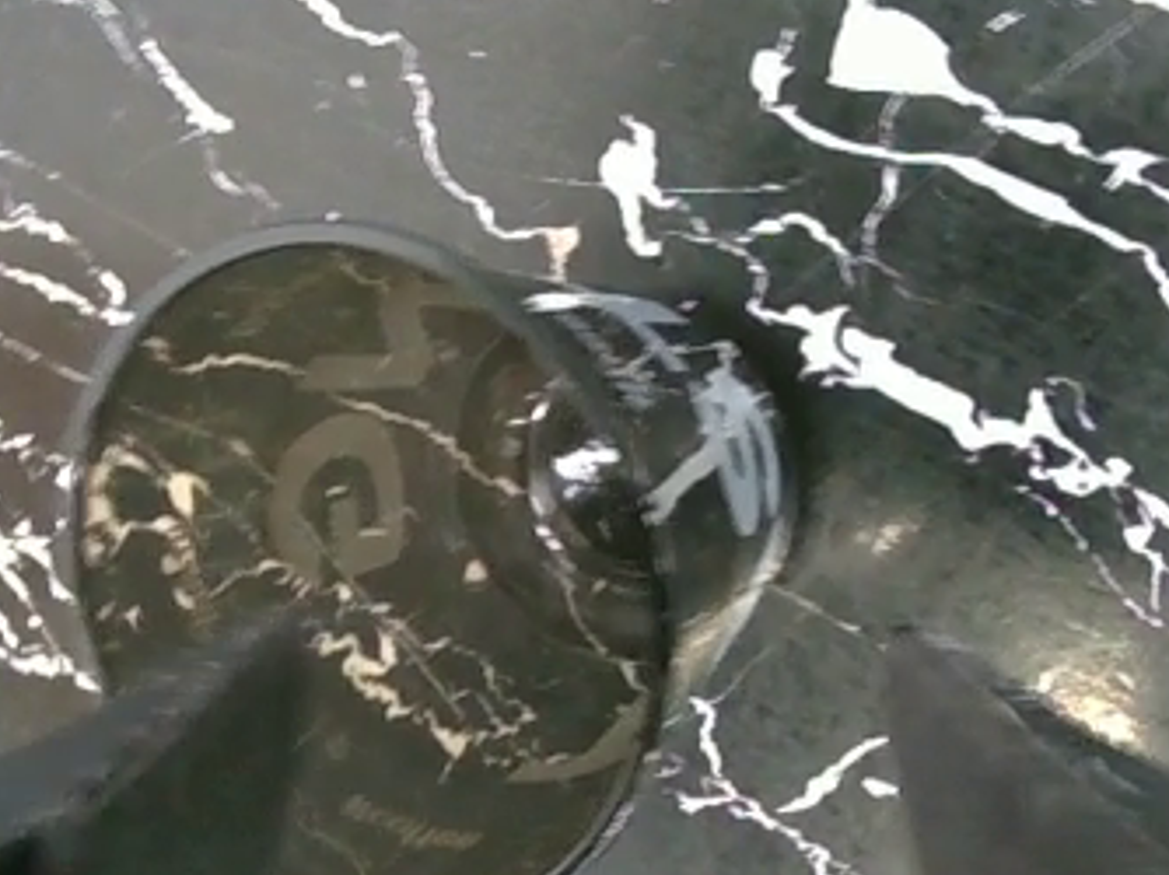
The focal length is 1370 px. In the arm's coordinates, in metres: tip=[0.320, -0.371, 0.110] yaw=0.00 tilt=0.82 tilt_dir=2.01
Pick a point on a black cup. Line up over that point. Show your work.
Black cup: pixel (516, 491)
Where the gripper would land: (700, 594)
Offset right in the picture: about -0.061 m
Offset up in the picture: about 0.001 m
Picture right, in the arm's axes = (cos(yaw), sin(yaw)) = (cos(0.00), sin(0.00)) = (1.000, 0.000)
Picture up, in the arm's axes = (-sin(yaw), cos(yaw)) = (0.000, 1.000)
Move = offset right * picture right + offset up * picture up = -0.061 * (1.000, 0.000) + 0.001 * (0.000, 1.000) = (-0.061, 0.001) m
Goal = tip + move = (0.320, -0.371) + (-0.061, 0.001) = (0.259, -0.370) m
Distance to move = sqrt((-0.061)^2 + 0.001^2) = 0.061 m
Lined up already (within 0.02 m)? 0.061 >= 0.02, so no
